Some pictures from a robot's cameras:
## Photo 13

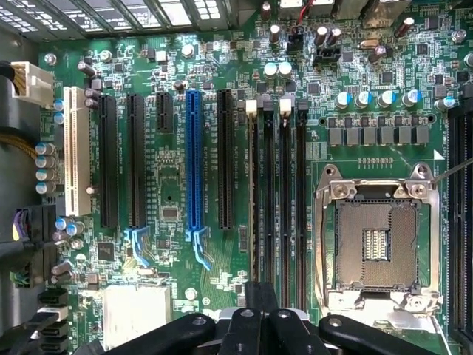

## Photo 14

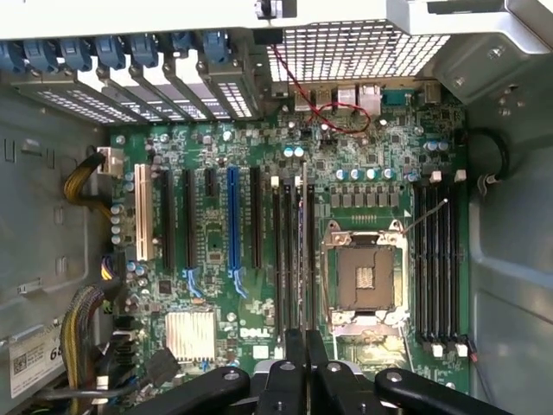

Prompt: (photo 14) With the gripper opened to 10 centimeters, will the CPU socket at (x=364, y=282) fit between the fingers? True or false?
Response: True.

